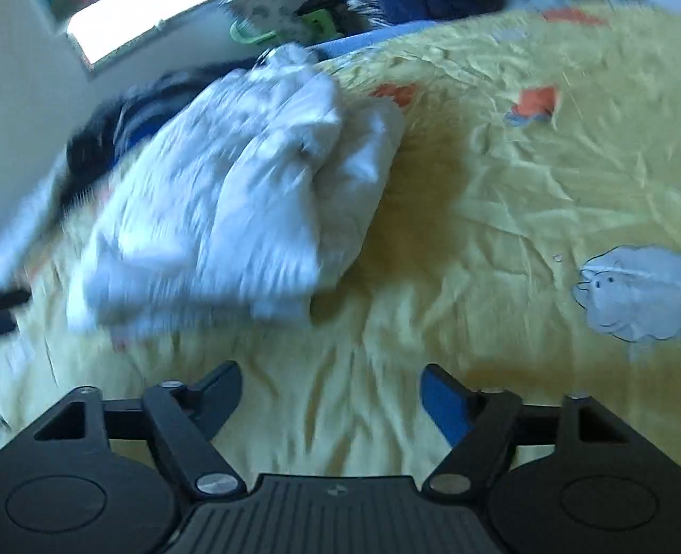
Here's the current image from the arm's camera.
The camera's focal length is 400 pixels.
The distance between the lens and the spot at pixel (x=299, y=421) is 20 cm.
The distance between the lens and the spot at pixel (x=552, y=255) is 21 cm.
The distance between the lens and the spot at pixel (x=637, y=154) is 23 cm.
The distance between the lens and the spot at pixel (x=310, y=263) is 19 cm.
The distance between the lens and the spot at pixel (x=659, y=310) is 15 cm.
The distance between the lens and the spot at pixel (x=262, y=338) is 25 cm.
